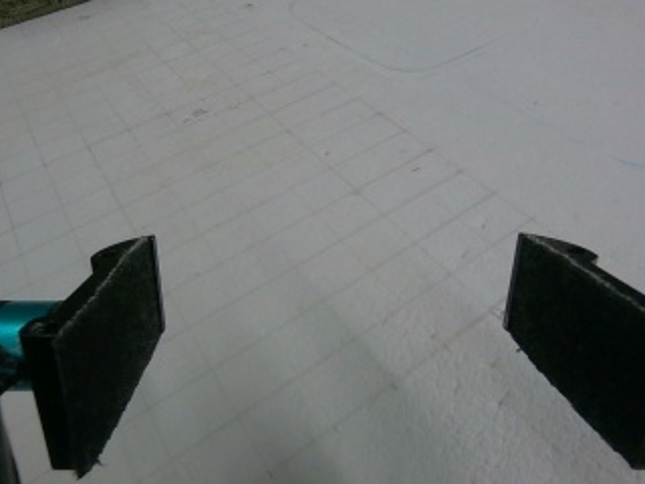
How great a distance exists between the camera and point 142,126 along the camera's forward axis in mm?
243

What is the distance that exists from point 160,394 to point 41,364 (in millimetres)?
92

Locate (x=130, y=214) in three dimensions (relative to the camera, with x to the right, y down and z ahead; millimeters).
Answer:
(-90, -13, 199)

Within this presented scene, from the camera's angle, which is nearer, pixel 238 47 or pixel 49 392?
pixel 49 392

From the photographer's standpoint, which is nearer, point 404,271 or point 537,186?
point 404,271

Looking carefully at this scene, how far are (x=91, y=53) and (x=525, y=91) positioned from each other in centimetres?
28.8

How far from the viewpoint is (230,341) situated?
157 millimetres

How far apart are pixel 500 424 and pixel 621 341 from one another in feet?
0.251

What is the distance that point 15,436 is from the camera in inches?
5.30

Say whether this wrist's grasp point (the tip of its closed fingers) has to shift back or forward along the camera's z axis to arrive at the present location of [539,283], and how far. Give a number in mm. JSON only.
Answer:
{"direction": "back", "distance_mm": 18}

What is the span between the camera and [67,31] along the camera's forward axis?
0.328 m

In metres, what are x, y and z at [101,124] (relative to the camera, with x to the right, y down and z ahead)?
(-0.129, -0.069, 0.246)

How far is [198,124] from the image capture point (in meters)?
0.242

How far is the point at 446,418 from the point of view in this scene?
0.140 meters

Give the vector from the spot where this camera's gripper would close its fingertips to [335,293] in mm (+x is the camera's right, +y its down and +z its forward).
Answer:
(5, 13, 57)

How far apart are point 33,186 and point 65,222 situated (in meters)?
0.037

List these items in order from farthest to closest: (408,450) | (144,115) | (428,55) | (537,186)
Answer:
(428,55) → (144,115) → (537,186) → (408,450)

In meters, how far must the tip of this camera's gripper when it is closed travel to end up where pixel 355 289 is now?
0.060

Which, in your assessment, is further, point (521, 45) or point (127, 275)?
point (521, 45)

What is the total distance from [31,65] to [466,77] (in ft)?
0.966

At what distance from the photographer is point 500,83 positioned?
258 millimetres

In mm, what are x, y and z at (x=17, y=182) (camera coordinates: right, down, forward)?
(-159, -31, 215)

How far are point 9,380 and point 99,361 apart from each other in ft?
0.043

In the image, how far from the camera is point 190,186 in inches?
8.25

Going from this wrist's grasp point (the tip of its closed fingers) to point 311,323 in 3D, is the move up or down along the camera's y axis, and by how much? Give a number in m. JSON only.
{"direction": "down", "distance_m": 0.024}

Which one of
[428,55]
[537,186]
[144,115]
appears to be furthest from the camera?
[428,55]

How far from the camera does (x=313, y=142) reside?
22.9 centimetres
